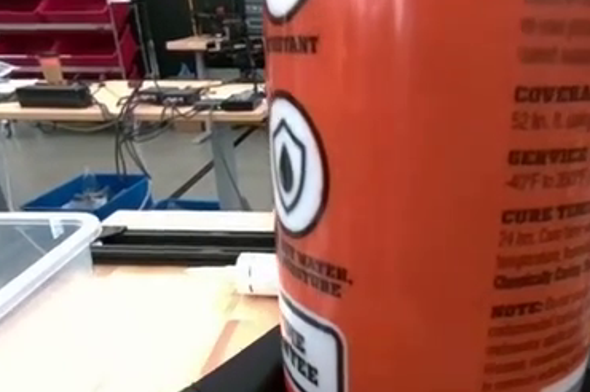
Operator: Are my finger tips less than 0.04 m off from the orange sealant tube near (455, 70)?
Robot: nope
